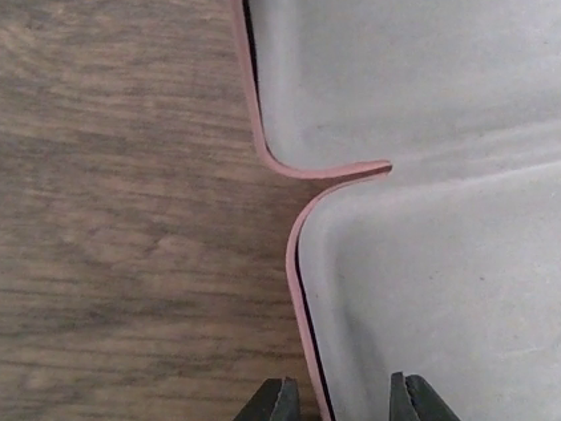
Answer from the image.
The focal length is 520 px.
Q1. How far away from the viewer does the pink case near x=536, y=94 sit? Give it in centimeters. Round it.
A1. about 12 centimeters

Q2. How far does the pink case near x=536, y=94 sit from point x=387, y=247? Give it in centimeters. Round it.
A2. about 6 centimeters

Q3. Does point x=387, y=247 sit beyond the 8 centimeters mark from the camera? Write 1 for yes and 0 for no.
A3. 1

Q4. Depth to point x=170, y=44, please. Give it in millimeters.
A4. about 128 millimeters

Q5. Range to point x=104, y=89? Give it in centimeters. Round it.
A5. about 12 centimeters

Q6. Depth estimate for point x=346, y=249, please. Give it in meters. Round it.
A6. about 0.11 meters

